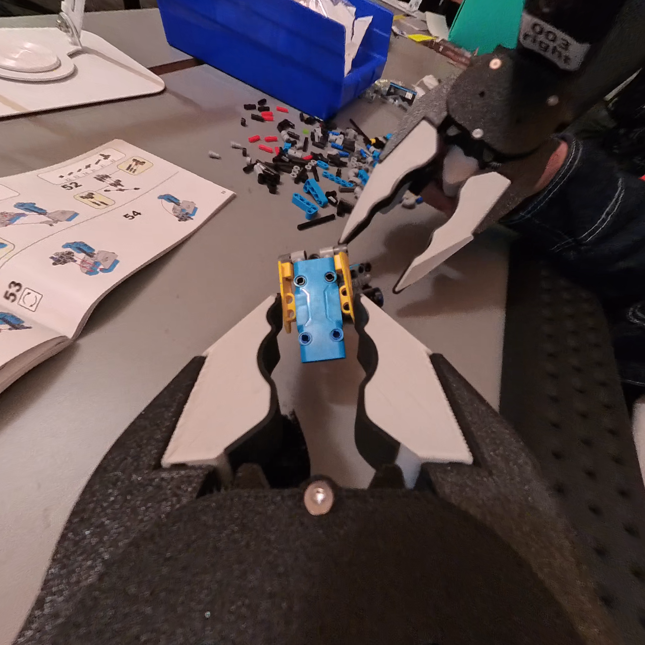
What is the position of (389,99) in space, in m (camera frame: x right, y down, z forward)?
(0.121, -0.405, 0.491)

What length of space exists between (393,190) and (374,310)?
0.126 meters

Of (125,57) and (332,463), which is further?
(125,57)

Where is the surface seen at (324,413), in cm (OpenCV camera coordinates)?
(0.1, 5.9, 17.6)

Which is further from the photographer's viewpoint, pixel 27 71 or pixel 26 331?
pixel 27 71

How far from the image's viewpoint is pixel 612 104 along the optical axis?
122.06 inches

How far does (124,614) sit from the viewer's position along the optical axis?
39mm

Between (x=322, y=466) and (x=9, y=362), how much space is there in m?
0.172

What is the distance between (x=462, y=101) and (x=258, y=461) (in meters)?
0.241

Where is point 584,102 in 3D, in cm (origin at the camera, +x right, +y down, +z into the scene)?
(63.1, -53.1, 65.3)

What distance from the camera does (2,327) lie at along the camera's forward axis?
0.143 metres

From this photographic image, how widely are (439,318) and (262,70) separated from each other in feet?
1.349

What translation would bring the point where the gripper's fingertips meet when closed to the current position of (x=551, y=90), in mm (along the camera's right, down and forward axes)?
(142, -129, 15)

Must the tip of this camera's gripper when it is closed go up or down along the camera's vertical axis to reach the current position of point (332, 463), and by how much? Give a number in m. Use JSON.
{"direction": "down", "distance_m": 0.099}

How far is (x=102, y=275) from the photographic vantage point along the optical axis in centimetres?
17.4

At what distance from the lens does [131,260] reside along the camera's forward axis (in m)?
0.188

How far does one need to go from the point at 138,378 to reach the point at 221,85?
422 mm

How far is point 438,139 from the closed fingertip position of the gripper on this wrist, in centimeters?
14.5

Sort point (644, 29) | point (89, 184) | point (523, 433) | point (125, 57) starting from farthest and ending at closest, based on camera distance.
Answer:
point (644, 29) → point (125, 57) → point (89, 184) → point (523, 433)

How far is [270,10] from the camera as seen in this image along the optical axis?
318mm

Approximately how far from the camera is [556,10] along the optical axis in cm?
12.7

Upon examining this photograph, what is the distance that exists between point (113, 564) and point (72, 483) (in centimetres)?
12.8

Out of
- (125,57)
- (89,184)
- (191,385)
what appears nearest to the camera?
(191,385)

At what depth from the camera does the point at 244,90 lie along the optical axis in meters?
0.385

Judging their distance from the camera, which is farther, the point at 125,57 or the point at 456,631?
the point at 125,57

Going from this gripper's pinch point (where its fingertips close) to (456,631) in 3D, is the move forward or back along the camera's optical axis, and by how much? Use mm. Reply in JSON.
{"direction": "back", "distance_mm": 115}

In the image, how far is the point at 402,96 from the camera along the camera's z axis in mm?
511
